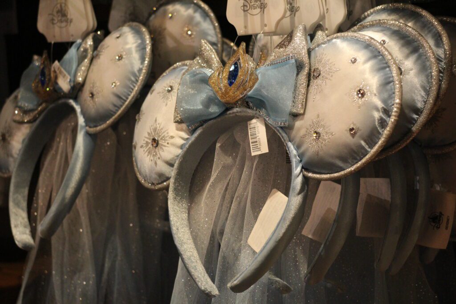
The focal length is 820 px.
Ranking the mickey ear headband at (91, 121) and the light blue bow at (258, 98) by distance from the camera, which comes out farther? The mickey ear headband
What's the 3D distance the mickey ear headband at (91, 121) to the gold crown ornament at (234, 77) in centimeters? Approx. 19.5 centimetres
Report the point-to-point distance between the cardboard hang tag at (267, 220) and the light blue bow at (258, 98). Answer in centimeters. Approx. 9.6 centimetres
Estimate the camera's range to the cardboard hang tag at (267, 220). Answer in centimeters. Approx. 65.0 centimetres
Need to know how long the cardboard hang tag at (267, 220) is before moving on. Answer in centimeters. Approx. 5.0 centimetres
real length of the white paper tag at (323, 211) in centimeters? Approx. 5.0 centimetres
